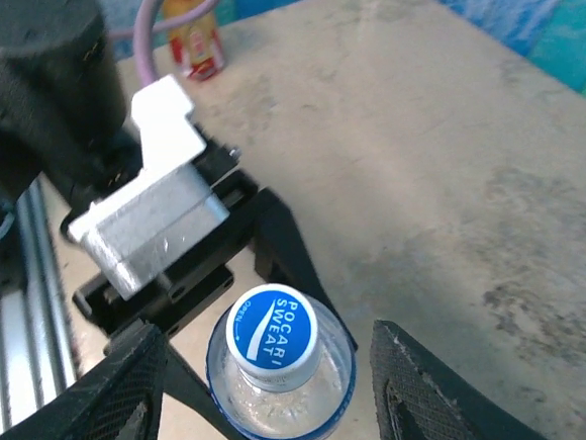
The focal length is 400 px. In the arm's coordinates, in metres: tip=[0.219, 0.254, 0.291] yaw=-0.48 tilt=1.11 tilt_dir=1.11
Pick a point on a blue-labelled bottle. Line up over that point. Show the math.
Blue-labelled bottle: at (281, 371)
Spot straight below the gripper: (272, 372)
Gap right in the image ~ 0.002 m
Gap up in the image ~ 0.000 m
Image right, in the arm's axes = (cos(yaw), sin(yaw)) = (cos(-0.48), sin(-0.48)) = (0.887, -0.462)
Image up, in the arm's axes = (-sin(yaw), cos(yaw)) = (0.462, 0.887)
Move = gap right * image right + gap up * image up = 0.002 * (0.887, -0.462) + 0.000 * (0.462, 0.887) = (0.002, -0.001) m
Goal = tip + move = (0.219, 0.254) + (0.002, -0.001) = (0.221, 0.253) m
Length of the move = sqrt(0.002**2 + (-0.001)**2) = 0.002 m
Lined up already (within 0.02 m)? 0.002 < 0.02, so yes
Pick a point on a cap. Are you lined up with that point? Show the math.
Cap: at (273, 326)
Spot straight below the gripper: (272, 372)
Gap right in the image ~ 0.000 m
Gap up in the image ~ 0.013 m
Image right, in the arm's axes = (cos(yaw), sin(yaw)) = (cos(-0.48), sin(-0.48)) = (0.887, -0.462)
Image up, in the arm's axes = (-sin(yaw), cos(yaw)) = (0.462, 0.887)
Move = gap right * image right + gap up * image up = 0.000 * (0.887, -0.462) + 0.013 * (0.462, 0.887) = (0.006, 0.012) m
Goal = tip + move = (0.219, 0.254) + (0.006, 0.012) = (0.225, 0.266) m
Length of the move = sqrt(0.006**2 + 0.012**2) = 0.013 m
Lined up (within 0.02 m)? 0.013 < 0.02, so yes
